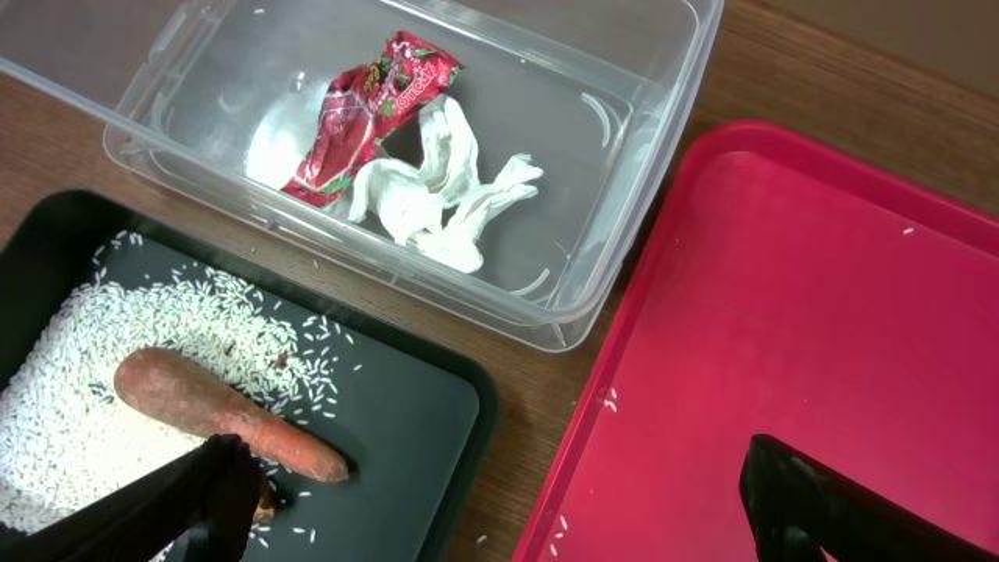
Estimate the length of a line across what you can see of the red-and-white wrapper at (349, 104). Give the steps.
True size ≈ 4.0 cm
Edges: (331, 86), (383, 139)
Size in the image = √((383 - 331)² + (139 - 86)²) = 74 px
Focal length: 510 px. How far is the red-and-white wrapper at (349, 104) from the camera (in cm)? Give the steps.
Depth = focal length × true size / size in the image = 510 × 4.0 / 74 = 27.6 cm
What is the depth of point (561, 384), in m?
0.293
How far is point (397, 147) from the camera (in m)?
0.313
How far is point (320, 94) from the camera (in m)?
0.328
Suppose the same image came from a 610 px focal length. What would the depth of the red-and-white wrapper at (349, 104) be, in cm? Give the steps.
Depth = focal length × true size / size in the image = 610 × 4.0 / 74 = 33.0 cm
